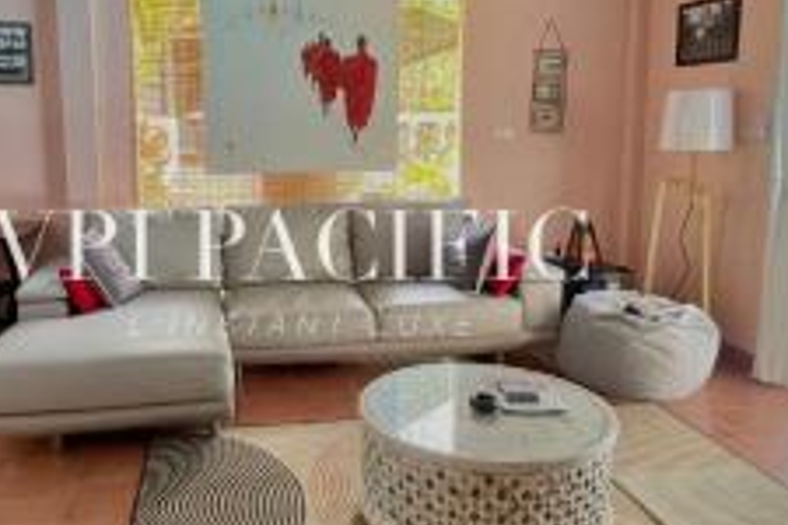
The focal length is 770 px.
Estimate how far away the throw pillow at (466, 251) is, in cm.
395.5
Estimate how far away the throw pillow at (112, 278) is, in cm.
363.1
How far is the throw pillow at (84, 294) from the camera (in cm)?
348.0
